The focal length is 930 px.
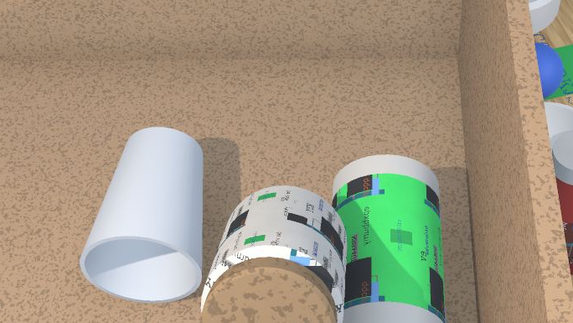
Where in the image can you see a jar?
[276,277]

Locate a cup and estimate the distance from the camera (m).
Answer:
[152,212], 0.557 m

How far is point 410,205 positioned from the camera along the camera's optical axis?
0.551 metres

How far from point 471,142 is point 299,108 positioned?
0.478 feet

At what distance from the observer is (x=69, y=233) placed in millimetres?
640

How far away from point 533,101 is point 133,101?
15.49 inches

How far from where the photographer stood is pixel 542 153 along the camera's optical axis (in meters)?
0.374

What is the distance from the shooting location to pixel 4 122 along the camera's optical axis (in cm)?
71.3

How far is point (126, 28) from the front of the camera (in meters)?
0.719

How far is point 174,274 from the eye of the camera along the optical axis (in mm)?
602

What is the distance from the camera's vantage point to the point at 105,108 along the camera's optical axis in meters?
0.714

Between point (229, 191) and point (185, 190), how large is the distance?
0.241 ft

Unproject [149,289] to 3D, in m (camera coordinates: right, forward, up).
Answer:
(-0.088, 0.601, -0.082)

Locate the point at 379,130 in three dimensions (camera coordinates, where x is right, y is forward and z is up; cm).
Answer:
(6.8, 67.7, 2.3)

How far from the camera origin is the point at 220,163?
670 millimetres
